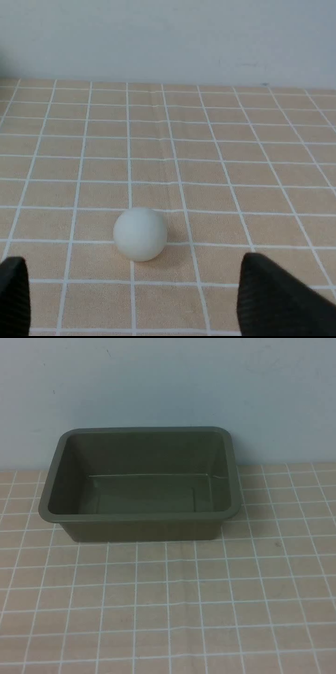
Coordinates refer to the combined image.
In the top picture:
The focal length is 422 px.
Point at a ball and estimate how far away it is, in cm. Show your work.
Position in the image: (140, 234)
Edge pixels: (113, 234), (167, 234)
Apparent size = 167 - 113 = 54 px
True size ~ 4.0 cm
Depth = focal length * true size / apparent size = 422 * 4.0 / 54 = 31.3 cm
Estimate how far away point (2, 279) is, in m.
0.10
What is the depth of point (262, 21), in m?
0.53
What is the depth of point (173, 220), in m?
0.36
